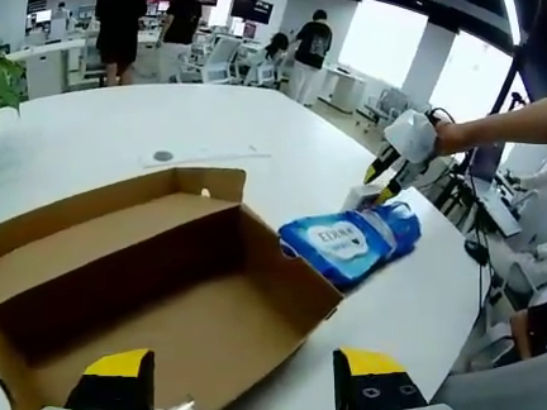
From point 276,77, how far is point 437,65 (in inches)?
118.86

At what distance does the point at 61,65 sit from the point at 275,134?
2845 mm

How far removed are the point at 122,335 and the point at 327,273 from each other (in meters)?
0.254

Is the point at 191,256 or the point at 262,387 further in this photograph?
the point at 191,256

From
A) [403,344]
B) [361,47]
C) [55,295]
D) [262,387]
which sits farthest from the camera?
[361,47]

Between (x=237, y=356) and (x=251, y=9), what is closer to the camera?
(x=237, y=356)

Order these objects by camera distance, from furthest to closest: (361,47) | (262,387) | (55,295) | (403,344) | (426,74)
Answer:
1. (361,47)
2. (426,74)
3. (403,344)
4. (262,387)
5. (55,295)

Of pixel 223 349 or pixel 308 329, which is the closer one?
pixel 223 349

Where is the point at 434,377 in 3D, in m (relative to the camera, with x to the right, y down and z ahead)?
(0.244, 0.236, 0.274)

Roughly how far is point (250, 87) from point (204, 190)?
945 mm

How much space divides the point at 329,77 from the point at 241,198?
4.762m

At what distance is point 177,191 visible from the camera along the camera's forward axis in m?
0.392

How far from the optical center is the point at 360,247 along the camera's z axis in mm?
392

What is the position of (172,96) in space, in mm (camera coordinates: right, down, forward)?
(-329, -376, 812)

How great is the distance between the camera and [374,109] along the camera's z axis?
13.474ft

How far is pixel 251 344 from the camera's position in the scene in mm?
256

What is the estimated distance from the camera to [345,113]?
14.982 ft

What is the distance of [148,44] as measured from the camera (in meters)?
2.375

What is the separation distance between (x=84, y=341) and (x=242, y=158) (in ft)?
1.513

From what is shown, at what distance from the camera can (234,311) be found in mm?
284

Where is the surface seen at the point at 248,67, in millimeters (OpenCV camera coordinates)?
(-272, -1763, 3097)

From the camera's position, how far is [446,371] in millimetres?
287

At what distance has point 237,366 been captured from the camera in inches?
9.14
